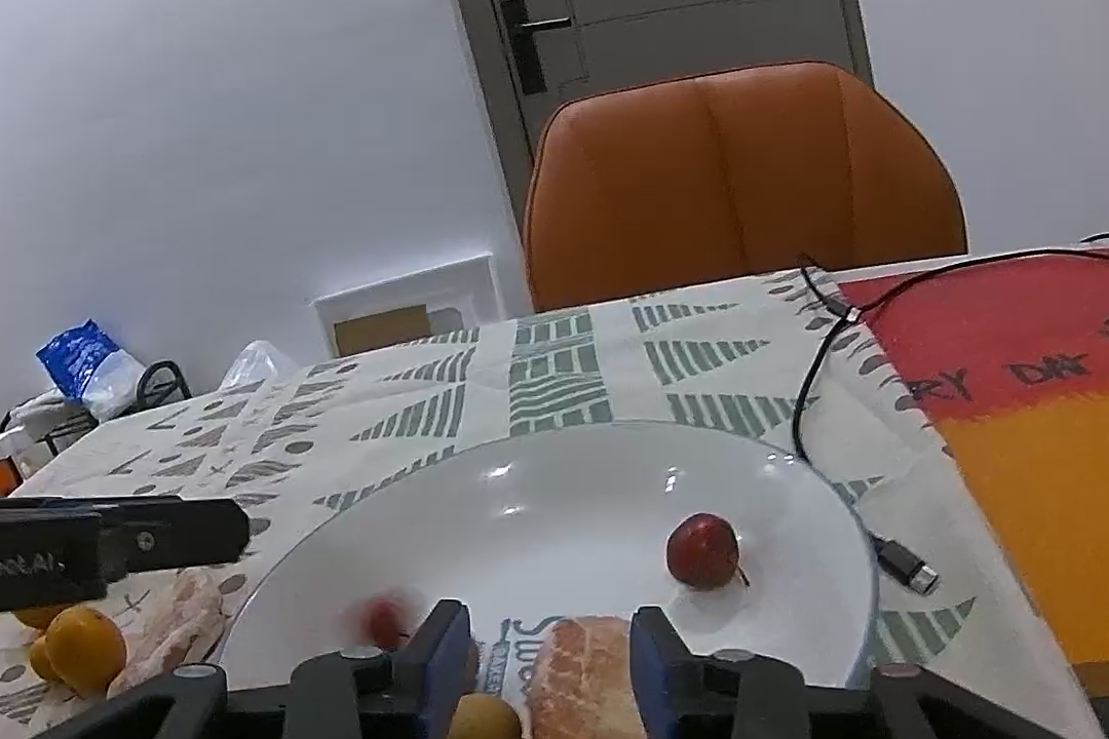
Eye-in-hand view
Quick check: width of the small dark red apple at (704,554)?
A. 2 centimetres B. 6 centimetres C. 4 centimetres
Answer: A
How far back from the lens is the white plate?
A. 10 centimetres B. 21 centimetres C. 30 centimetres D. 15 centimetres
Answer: C
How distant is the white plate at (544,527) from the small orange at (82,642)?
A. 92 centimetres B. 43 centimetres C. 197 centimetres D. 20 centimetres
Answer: D
